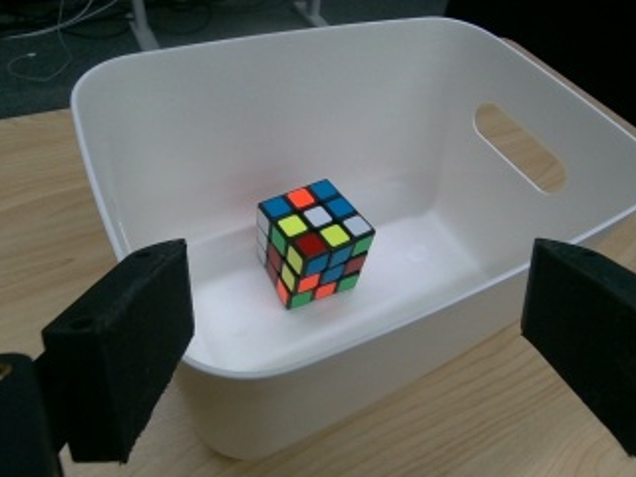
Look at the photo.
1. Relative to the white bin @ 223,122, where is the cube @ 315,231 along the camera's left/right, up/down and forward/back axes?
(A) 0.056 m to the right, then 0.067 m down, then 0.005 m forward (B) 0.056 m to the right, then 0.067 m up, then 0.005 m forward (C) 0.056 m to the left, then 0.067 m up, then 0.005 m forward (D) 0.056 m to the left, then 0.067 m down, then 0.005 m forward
A
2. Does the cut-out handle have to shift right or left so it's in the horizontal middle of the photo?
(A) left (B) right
A
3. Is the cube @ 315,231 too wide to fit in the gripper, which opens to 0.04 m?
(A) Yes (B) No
A
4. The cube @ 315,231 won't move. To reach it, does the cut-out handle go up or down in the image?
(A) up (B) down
B
